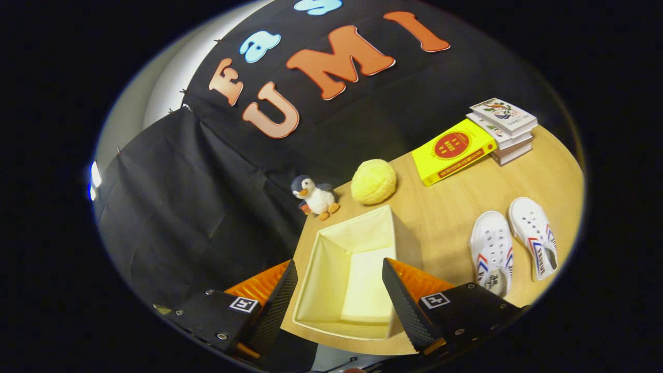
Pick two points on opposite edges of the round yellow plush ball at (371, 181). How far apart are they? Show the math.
Real size: about 14.5 cm
Edges: (351, 181), (395, 181)
Apparent size = 395 - 351 = 44 px
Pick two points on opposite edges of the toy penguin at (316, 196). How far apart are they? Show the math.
Real size: about 23.2 cm
Edges: (291, 182), (337, 209)
Apparent size = sqrt((337 - 291)^2 + (209 - 182)^2) = 53 px
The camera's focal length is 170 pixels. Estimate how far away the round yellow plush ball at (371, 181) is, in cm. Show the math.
Depth = focal length * real size / apparent size = 170 * 14.5 / 44 = 56.0 cm
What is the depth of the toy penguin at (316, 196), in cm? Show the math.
Depth = focal length * real size / apparent size = 170 * 23.2 / 53 = 74.4 cm
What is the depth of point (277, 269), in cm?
12.1
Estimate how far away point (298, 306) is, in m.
0.253
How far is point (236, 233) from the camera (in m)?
0.860
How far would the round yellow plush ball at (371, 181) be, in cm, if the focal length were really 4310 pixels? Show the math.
Depth = focal length * real size / apparent size = 4310 * 14.5 / 44 = 1420.3 cm
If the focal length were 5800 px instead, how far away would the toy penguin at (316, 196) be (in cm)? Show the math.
Depth = focal length * real size / apparent size = 5800 * 23.2 / 53 = 2538.9 cm
